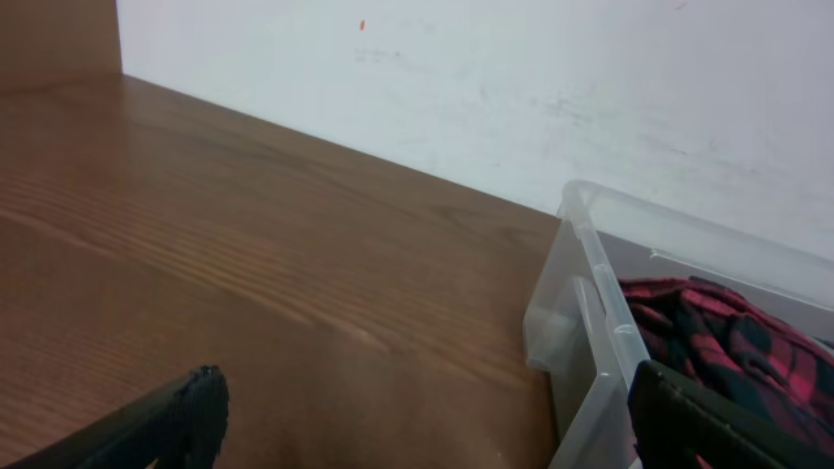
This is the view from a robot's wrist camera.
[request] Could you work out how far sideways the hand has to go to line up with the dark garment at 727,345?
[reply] Something like 193 millimeters right.
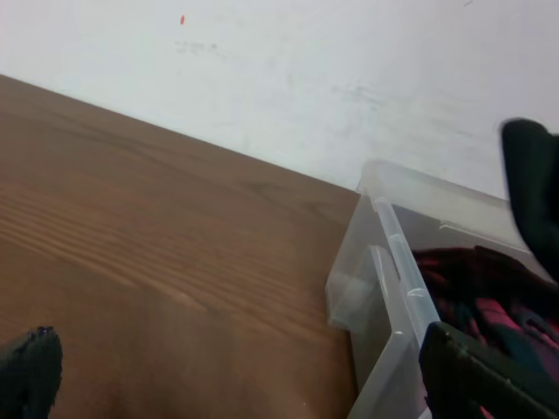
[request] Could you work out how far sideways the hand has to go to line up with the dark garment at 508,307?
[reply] Something like 192 millimeters right.
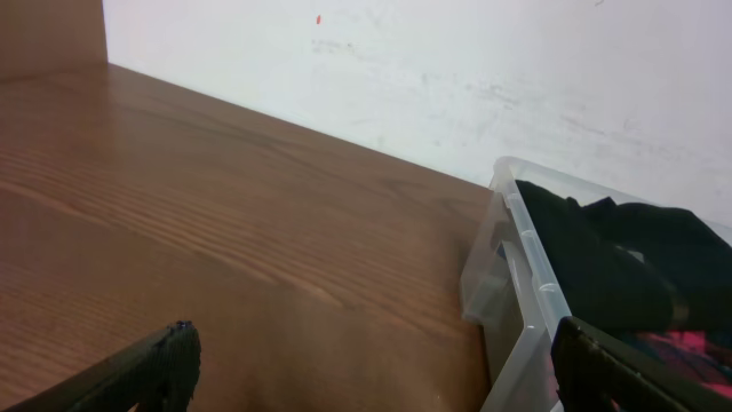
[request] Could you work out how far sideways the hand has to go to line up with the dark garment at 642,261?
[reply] Something like 197 millimeters right.
